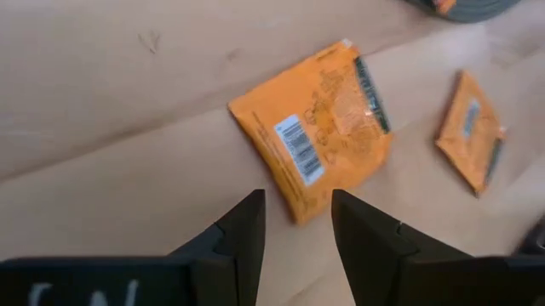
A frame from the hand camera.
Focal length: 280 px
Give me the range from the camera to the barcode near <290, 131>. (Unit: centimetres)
12.5 cm
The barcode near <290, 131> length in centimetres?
3.2 cm
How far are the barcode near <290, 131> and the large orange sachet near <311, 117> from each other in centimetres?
1.4 cm
